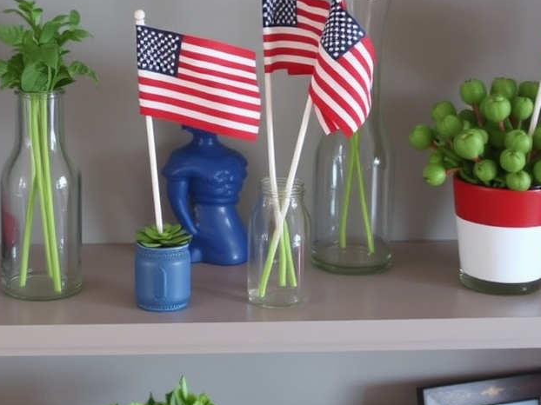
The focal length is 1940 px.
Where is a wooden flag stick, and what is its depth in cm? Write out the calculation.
Location: (150, 148)
Opposite edges: (140, 10), (161, 230)
Size in the image = sqrt((161 - 140)**2 + (230 - 10)**2) = 221 px
Actual size ~ 22.4 cm
Depth = focal length * actual size / size in the image = 1940 * 22.4 / 221 = 196.6 cm
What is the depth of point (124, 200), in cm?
218.8
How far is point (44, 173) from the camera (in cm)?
202.4
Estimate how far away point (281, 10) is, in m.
2.027
